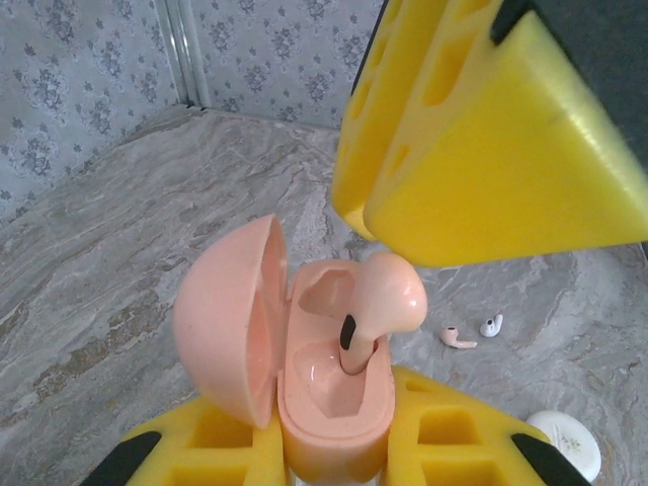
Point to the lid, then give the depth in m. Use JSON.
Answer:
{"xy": [228, 323], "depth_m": 0.060}

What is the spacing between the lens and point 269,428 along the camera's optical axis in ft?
0.22

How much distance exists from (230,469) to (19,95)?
1.826ft

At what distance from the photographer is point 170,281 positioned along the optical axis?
0.40m

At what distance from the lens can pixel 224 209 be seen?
1.573ft

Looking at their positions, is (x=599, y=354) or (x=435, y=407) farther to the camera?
(x=599, y=354)

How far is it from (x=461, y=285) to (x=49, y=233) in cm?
45.4

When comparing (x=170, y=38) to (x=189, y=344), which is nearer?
(x=189, y=344)

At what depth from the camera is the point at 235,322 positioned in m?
0.06

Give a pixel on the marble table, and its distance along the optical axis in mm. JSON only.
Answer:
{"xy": [110, 252], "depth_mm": 424}

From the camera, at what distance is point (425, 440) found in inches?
2.92

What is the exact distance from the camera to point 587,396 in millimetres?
318

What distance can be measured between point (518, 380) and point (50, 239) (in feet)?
1.62

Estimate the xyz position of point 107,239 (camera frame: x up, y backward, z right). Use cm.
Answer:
(0.4, -43.9, -23.8)

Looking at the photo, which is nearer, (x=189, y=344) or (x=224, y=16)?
(x=189, y=344)

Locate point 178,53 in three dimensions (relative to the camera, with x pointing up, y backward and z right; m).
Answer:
(0.321, -0.667, -0.242)

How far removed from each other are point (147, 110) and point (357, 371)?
68.4cm

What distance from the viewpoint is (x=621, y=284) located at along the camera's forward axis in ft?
1.33

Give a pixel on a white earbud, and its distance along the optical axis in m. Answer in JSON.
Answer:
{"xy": [492, 325], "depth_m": 0.351}

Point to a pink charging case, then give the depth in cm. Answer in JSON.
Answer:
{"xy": [327, 401], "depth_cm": 7.3}

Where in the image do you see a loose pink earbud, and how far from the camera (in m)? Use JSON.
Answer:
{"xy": [453, 339], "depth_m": 0.349}

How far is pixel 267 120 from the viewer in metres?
0.62
